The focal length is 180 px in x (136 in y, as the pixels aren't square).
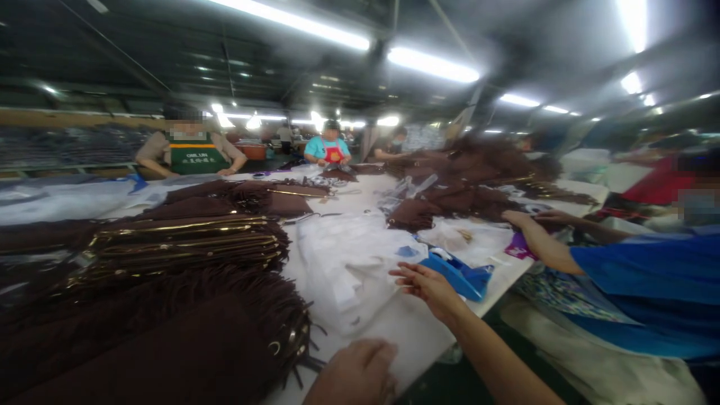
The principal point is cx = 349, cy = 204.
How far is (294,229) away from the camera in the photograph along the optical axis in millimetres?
672

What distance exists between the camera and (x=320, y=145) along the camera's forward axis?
1952 mm

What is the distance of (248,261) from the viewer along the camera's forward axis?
434 millimetres

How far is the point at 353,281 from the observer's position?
44.0cm

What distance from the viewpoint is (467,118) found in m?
1.923

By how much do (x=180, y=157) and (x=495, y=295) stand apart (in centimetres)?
207.3

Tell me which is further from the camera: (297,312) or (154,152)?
(154,152)

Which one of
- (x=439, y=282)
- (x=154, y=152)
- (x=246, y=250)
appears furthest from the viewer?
(x=154, y=152)

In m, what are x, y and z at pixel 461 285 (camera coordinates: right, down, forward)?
(0.261, 0.251, 0.410)

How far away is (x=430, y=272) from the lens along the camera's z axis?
359 millimetres

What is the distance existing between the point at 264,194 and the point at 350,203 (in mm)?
435

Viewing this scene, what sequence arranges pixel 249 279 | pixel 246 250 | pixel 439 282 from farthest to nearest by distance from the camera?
pixel 246 250
pixel 249 279
pixel 439 282

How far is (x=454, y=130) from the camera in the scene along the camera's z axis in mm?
1977

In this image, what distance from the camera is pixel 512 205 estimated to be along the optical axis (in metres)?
0.862

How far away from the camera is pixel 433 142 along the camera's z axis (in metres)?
4.434

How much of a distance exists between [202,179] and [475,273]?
162.6 cm

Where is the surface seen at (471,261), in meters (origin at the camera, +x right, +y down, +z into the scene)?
(0.355, 0.217, 0.513)

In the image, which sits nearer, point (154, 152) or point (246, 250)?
point (246, 250)

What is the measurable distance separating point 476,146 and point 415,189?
1.632 meters

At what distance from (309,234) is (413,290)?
1.168 feet

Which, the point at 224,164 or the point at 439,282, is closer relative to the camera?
the point at 439,282

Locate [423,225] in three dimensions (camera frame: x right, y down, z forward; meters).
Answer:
(0.274, 0.104, 0.659)

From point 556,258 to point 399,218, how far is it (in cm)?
47.2
